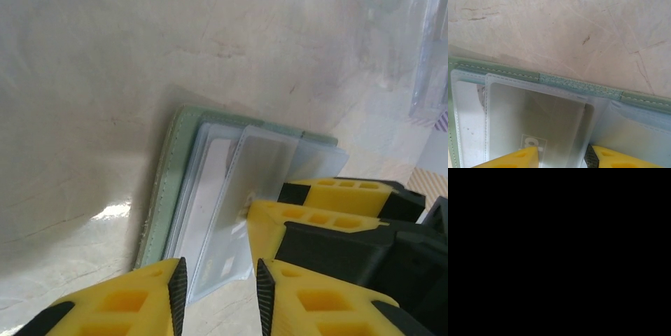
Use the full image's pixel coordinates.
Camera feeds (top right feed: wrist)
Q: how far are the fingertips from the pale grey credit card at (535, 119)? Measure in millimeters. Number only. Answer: 27
